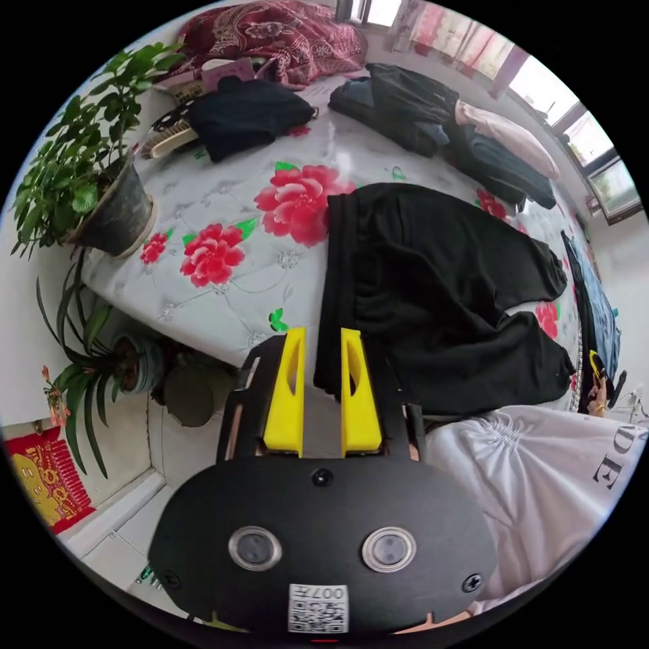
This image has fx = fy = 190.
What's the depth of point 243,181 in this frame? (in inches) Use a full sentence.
Point 243,181 lies at roughly 11.1 in from the camera.
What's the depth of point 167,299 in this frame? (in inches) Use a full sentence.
Point 167,299 lies at roughly 10.1 in from the camera.
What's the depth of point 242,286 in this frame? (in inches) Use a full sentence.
Point 242,286 lies at roughly 10.6 in from the camera.
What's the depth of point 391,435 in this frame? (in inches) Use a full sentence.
Point 391,435 lies at roughly 2.5 in from the camera.
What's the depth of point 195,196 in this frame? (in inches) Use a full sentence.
Point 195,196 lies at roughly 10.9 in from the camera.
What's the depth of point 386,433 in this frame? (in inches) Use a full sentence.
Point 386,433 lies at roughly 2.5 in from the camera.
